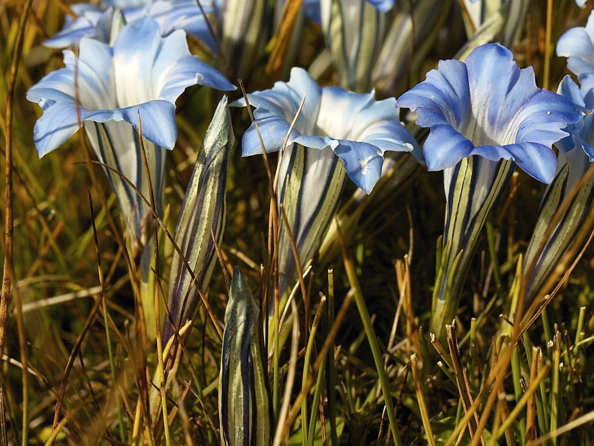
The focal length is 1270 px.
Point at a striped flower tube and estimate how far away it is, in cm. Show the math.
Position in the image: (123, 117)
Edges: (116, 11), (151, 330)
Apparent size = √((151 − 116)² + (330 − 11)²) = 321 px
True size ≈ 5.4 cm
Distance from the camera = focal length × true size ÷ apparent size = 1270 × 5.4 ÷ 321 = 21.4 cm
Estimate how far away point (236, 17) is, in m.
0.243
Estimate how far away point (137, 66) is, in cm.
21.5
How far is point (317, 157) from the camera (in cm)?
20.5
